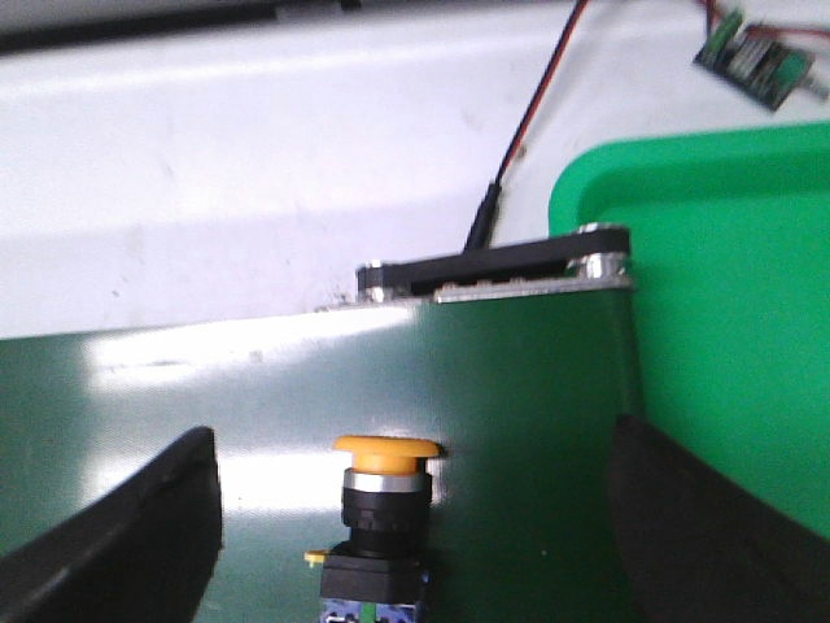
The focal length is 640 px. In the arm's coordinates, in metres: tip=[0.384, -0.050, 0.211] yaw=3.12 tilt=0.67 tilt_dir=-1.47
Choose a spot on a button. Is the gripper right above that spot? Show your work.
Button: pixel (385, 513)
Where the gripper would land: (459, 486)
Error right in the picture ≈ -0.025 m
Error up in the picture ≈ -0.009 m
Picture right, in the arm's axes = (cos(yaw), sin(yaw)) = (cos(3.12), sin(3.12)) = (-1.000, 0.022)
Picture up, in the arm's axes = (-sin(yaw), cos(yaw)) = (-0.022, -1.000)
Move = error right × picture right + error up × picture up = -0.025 × (-1.000, 0.022) + (-0.009) × (-0.022, -1.000) = (0.025, 0.008) m
Goal = tip + move = (0.384, -0.050) + (0.025, 0.008) = (0.409, -0.042) m
Distance to move = √(0.025² + 0.008²) = 0.026 m
Lined up (within 0.02 m)? 0.026 ≥ 0.02, so no
